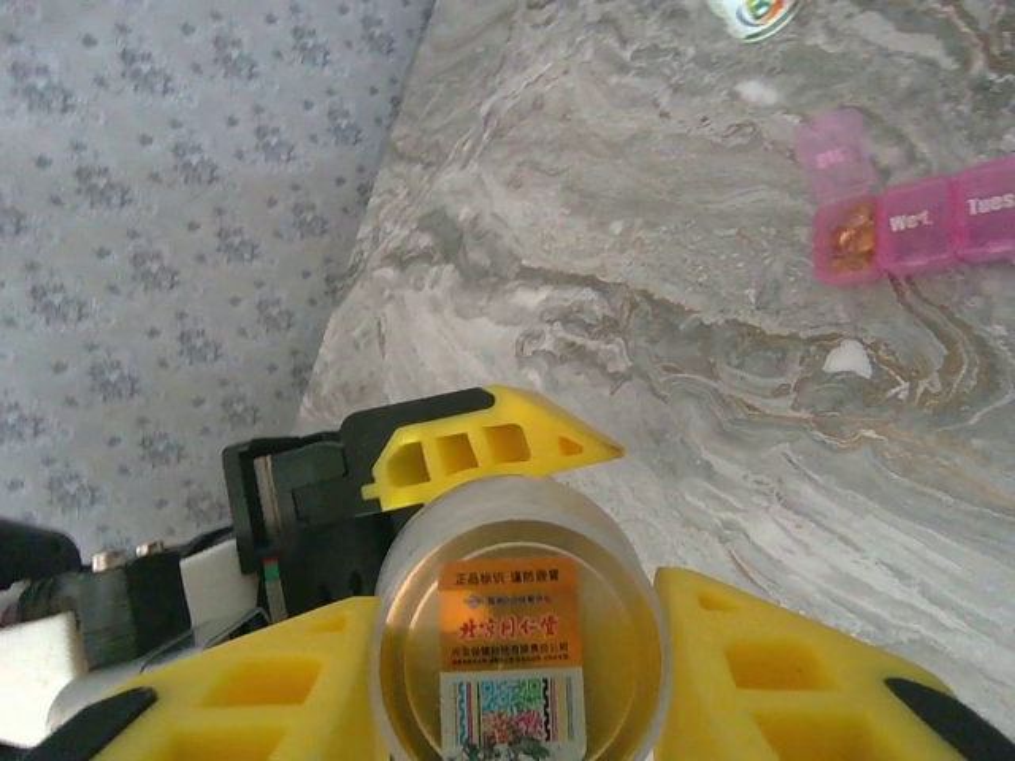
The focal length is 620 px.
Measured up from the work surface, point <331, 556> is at 0.217 m.
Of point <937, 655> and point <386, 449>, point <386, 449> is higher.
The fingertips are 0.233 m off the work surface.
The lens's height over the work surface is 0.306 m.
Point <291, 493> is 0.229 m above the work surface.
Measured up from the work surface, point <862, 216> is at 0.023 m.
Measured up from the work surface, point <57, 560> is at 0.262 m.
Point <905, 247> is 0.022 m above the work surface.
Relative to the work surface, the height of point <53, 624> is 0.278 m.
